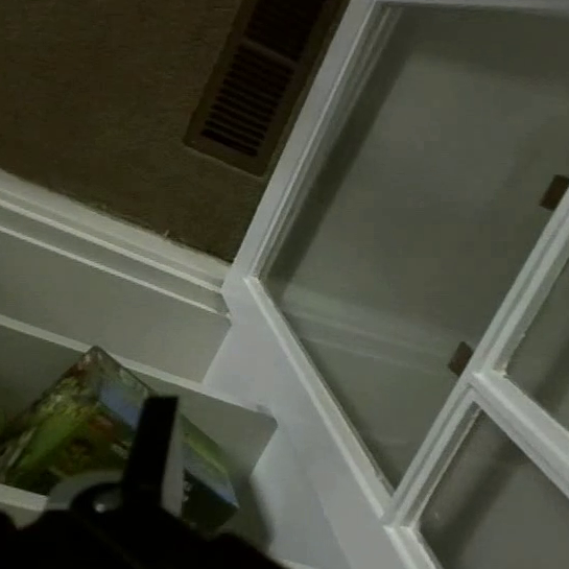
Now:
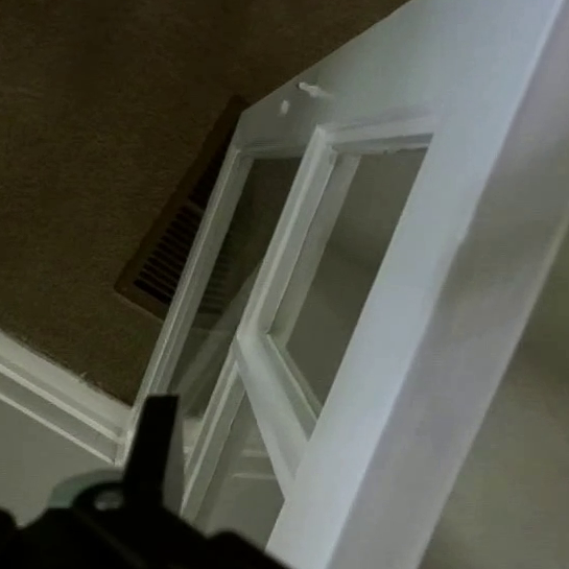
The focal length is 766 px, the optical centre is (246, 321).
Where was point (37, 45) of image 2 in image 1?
out of view
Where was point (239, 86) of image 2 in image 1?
out of view
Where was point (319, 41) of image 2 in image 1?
out of view
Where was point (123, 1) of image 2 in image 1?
out of view
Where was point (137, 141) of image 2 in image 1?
out of view
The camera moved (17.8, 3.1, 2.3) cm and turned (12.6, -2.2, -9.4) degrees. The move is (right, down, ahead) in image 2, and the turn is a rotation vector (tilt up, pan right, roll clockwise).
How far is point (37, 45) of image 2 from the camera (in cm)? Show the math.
Same point in image 1: out of view, so can't triangulate
Estimated depth ~ 108.6 cm
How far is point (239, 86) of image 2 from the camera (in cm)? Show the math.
Same point in image 1: out of view, so can't triangulate
Estimated depth ~ 113.9 cm
